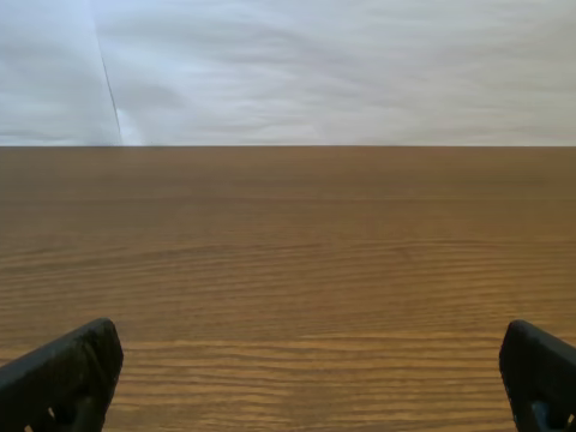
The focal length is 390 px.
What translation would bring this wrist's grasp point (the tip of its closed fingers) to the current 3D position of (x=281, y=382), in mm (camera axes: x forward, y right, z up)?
(178, -10, -86)

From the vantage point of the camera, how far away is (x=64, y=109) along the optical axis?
60.2cm

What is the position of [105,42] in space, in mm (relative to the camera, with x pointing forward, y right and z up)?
(549, -248, 236)

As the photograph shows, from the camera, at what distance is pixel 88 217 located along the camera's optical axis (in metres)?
0.460

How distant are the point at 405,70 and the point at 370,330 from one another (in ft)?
1.367

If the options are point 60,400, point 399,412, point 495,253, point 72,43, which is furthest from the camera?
point 72,43

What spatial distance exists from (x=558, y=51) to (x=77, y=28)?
0.682 m

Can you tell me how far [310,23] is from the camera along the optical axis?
53.7cm

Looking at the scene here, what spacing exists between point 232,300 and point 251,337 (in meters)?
0.046

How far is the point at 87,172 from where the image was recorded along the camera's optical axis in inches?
21.93

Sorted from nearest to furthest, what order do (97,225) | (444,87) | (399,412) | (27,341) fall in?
(399,412) < (27,341) < (97,225) < (444,87)

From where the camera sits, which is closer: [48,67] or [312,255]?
[312,255]

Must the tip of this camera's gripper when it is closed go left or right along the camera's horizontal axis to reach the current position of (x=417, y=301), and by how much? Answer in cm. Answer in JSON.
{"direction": "right", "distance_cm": 10.9}

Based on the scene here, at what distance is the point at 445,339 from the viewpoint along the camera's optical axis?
30.6cm

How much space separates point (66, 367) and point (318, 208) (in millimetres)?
406

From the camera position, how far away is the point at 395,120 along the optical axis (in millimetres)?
620

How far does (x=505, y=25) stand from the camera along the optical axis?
53.8cm

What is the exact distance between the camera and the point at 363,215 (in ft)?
1.521

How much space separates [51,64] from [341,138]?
1.415 ft

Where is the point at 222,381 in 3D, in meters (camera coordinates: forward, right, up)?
(0.279, -0.046, -0.117)

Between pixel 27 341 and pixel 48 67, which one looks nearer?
pixel 27 341

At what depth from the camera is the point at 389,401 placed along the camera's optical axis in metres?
0.262

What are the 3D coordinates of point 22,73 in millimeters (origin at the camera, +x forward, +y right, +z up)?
(573, -373, 200)

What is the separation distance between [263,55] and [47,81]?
0.310 m

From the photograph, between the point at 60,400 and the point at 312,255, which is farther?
the point at 312,255

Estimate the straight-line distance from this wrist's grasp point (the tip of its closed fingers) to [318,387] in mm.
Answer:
197

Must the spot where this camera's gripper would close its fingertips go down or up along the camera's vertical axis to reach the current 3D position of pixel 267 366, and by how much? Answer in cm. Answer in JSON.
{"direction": "down", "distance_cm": 7.9}
